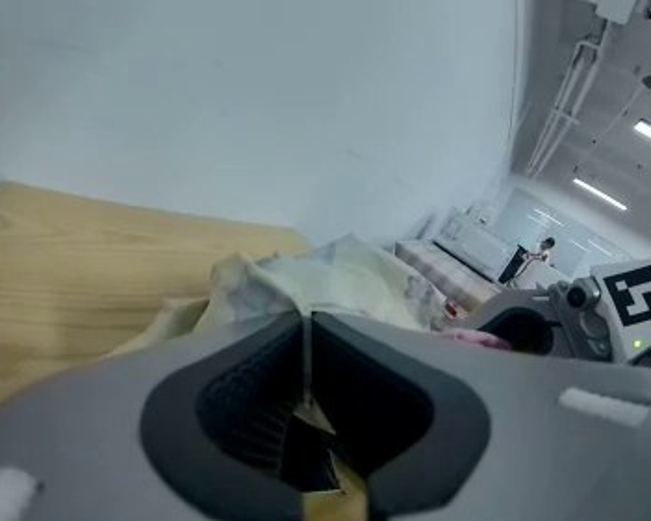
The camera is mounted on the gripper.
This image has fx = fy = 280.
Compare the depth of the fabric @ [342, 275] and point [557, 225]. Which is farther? I think point [557, 225].
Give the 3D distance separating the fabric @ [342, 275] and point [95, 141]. Around 34.7 centimetres, point to point.
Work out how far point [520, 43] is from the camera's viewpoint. 131.3 centimetres from the camera.
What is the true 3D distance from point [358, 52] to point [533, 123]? Roughly 445.1 centimetres in a straight line.
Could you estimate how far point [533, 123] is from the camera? Estimated at 333.7 centimetres.
